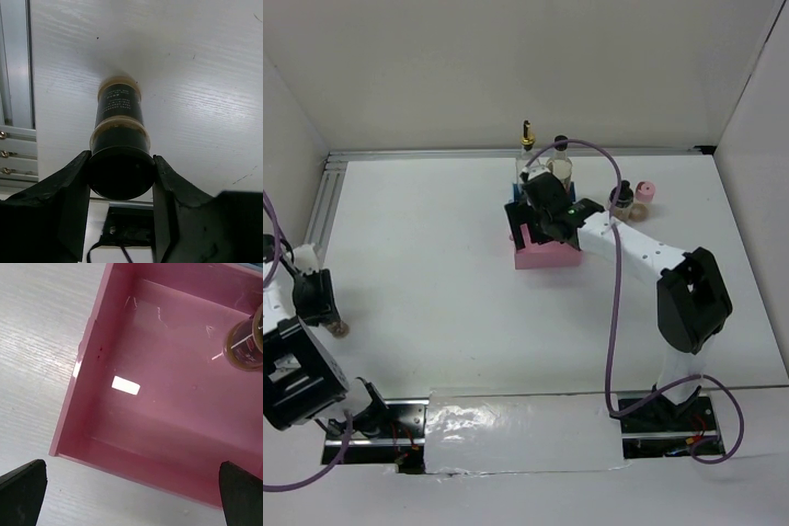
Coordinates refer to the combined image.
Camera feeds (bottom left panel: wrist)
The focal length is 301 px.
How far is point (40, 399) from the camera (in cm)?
26.4
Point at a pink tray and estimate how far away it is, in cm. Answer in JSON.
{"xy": [92, 362], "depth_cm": 21.0}
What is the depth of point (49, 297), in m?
0.25
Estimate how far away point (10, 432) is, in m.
0.27
